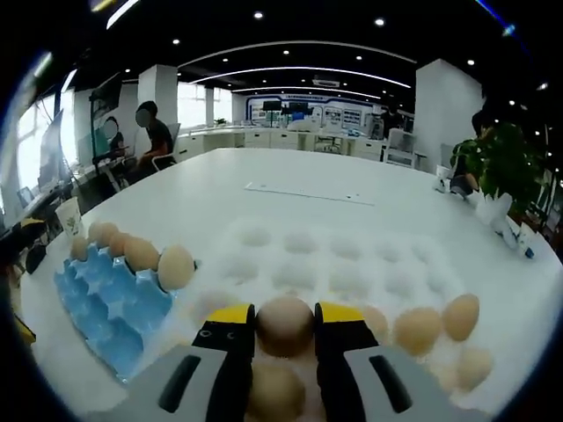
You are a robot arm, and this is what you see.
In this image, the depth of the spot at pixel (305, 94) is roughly 556.1 centimeters.
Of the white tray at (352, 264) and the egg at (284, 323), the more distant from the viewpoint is the white tray.
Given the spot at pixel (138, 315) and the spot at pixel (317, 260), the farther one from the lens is the spot at pixel (317, 260).
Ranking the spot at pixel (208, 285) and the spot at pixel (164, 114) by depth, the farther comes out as the spot at pixel (164, 114).
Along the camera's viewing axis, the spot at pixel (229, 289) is 14.4 centimeters out.
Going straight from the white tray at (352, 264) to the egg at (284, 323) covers 10.8 centimeters.
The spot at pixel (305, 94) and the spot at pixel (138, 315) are 713.6 centimeters apart.
